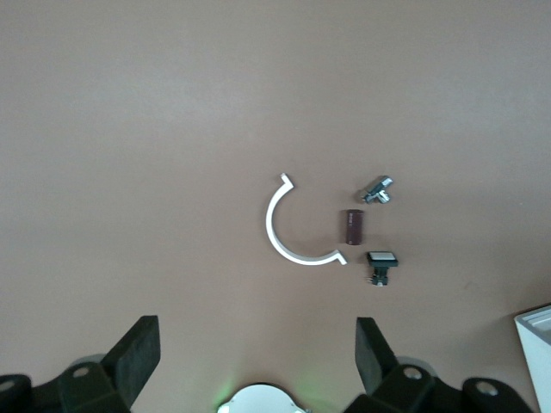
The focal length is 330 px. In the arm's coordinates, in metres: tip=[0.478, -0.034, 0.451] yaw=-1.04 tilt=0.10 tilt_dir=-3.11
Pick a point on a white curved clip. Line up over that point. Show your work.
White curved clip: pixel (287, 185)
Where the gripper would land: (284, 201)
Gap right in the picture ≈ 0.008 m
Gap up in the picture ≈ 0.031 m
Picture right, in the arm's axes = (cos(yaw), sin(yaw)) = (cos(-1.04), sin(-1.04)) = (0.506, -0.862)
Picture up, in the arm's axes = (-sin(yaw), cos(yaw)) = (0.862, 0.506)
Move = gap right * picture right + gap up * picture up = 0.008 * (0.506, -0.862) + 0.031 * (0.862, 0.506) = (0.031, 0.009) m
Goal = tip + move = (0.478, -0.034) + (0.031, 0.009) = (0.509, -0.025) m
Length of the move = sqrt(0.031^2 + 0.009^2) = 0.032 m
Lined up before moving (within 0.02 m)? 0.032 >= 0.02, so no
